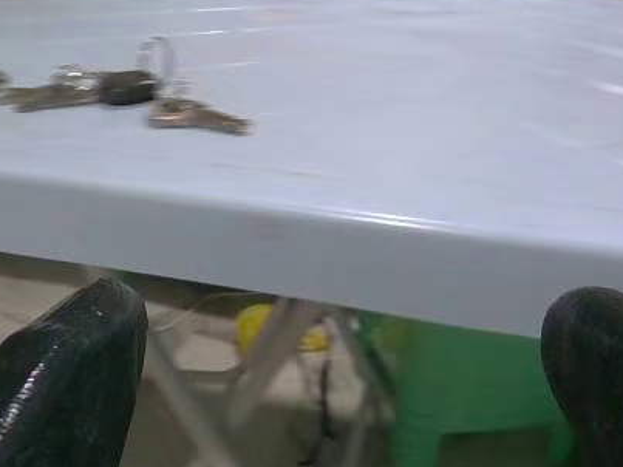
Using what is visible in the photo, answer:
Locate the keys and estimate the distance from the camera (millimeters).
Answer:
(98,90), 359 millimeters

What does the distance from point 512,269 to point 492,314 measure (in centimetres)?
2.0

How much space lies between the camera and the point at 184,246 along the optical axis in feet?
0.872

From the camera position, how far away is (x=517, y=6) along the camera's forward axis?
739 mm

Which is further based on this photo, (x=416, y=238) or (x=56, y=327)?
(x=416, y=238)

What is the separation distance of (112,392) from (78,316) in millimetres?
11

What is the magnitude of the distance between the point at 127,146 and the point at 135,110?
52 millimetres

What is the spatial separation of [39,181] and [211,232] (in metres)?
0.079

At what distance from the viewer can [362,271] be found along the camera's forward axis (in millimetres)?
249

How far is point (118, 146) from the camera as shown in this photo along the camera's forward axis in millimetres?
298

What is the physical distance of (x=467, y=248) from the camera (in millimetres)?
234

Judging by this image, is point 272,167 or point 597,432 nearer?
point 597,432

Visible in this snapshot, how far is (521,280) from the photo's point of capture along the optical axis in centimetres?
23.2

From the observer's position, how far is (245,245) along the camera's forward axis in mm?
259

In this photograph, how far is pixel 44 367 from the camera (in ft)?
0.222

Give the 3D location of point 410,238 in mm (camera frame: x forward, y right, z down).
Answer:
(239, 37, 2)

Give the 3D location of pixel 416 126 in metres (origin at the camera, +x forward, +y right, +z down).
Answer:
(0.327, 0.053, -0.054)

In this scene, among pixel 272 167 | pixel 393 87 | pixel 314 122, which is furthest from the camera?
pixel 393 87
